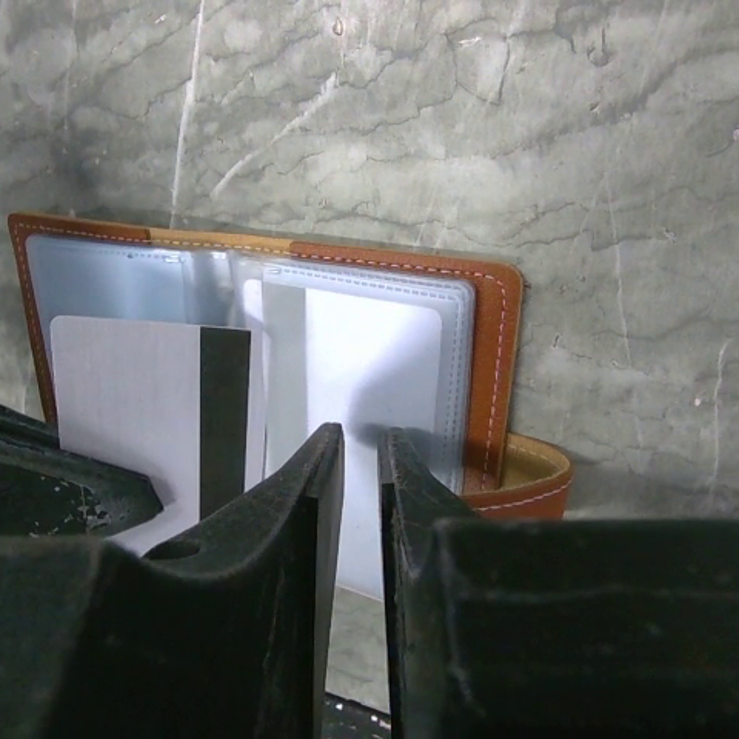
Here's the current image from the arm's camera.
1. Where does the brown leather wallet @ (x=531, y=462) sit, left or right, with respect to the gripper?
It's right for the brown leather wallet @ (x=531, y=462).
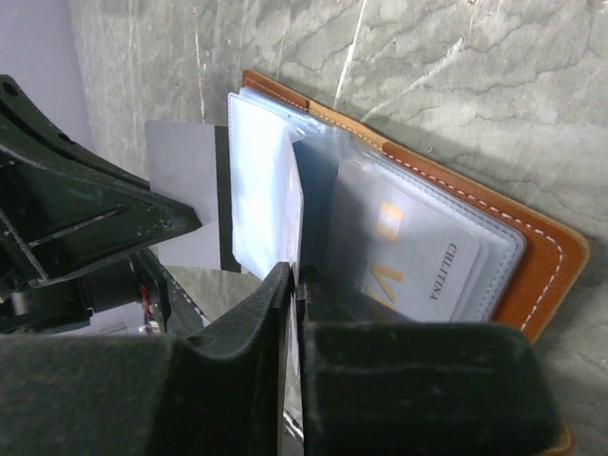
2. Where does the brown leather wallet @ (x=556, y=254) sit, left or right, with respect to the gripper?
It's right for the brown leather wallet @ (x=556, y=254).
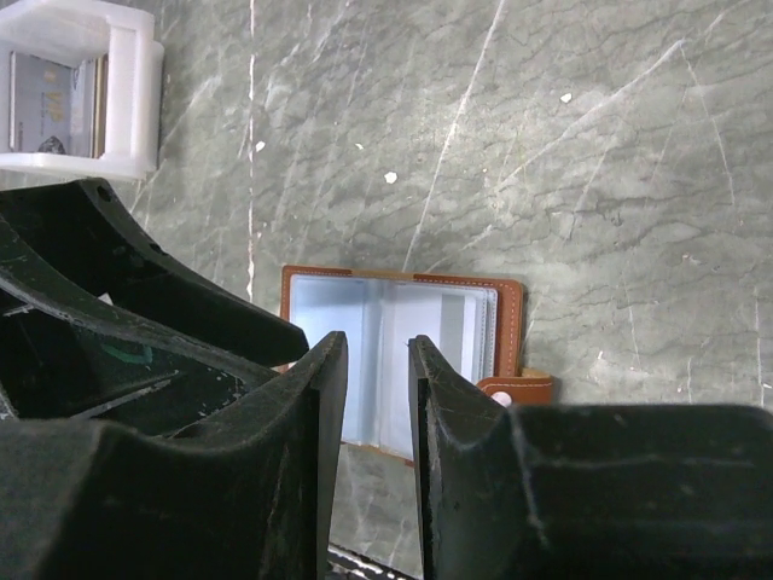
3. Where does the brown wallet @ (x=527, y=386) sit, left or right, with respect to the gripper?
It's right for the brown wallet @ (x=527, y=386).
